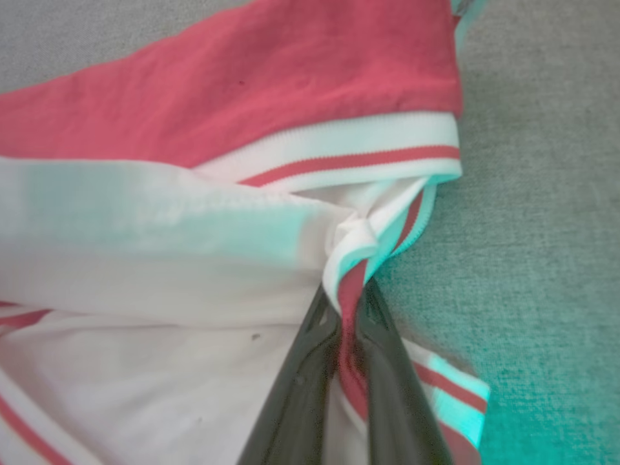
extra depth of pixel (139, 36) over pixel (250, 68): 5.1 cm
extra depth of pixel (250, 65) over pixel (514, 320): 2.4 cm
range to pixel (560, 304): 8.0 cm
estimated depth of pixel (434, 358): 8.2 cm
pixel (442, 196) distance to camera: 9.7 cm
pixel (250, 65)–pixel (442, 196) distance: 7.2 cm
